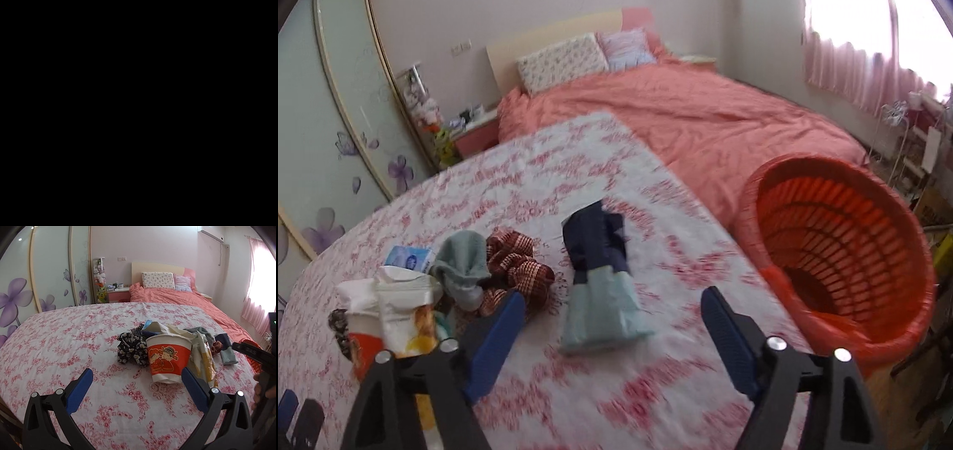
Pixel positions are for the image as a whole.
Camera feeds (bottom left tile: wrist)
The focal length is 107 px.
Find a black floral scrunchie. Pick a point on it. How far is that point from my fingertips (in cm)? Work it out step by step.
Where the fingertips would meet: at (137, 366), depth ≈ 13.1 cm
Black floral scrunchie: at (131, 350), depth ≈ 20.4 cm
Ahead = object depth − fingertip depth = 20.4 − 13.1 = 7.3 cm
Right of the fingertips ≈ -1.2 cm
Down from the fingertips ≈ -1.2 cm
Total distance = √(ahead² + right² + down²) = √(7.3² + (-1.2)² + (-1.2)²) = 7.5 cm
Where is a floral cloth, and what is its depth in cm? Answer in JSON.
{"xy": [69, 337], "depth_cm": 28.2}
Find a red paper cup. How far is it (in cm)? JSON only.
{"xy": [168, 358], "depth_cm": 17.0}
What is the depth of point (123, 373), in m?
0.20
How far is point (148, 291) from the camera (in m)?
1.66
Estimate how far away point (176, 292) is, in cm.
178.8
